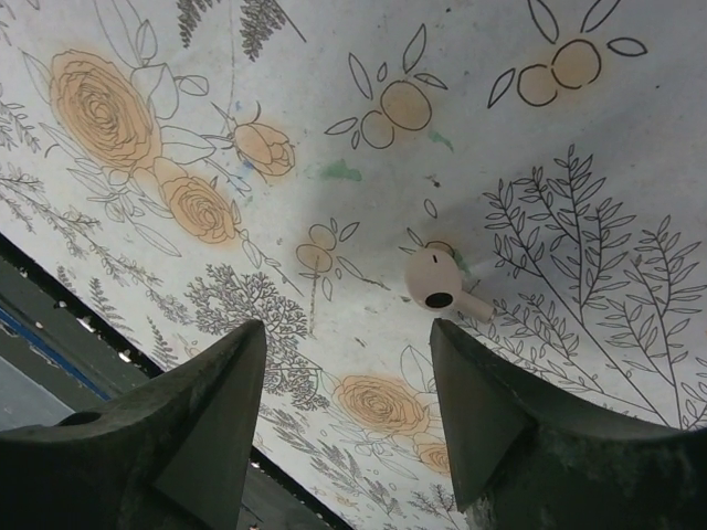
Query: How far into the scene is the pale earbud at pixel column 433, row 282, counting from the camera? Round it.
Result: 5 inches
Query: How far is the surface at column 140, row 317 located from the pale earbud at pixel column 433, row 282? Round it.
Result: 6 inches
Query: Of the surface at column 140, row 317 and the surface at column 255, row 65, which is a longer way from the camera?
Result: The surface at column 140, row 317
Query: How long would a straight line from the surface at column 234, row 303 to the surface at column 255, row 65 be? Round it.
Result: 4 inches
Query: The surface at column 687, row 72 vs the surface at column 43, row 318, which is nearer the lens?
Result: The surface at column 687, row 72
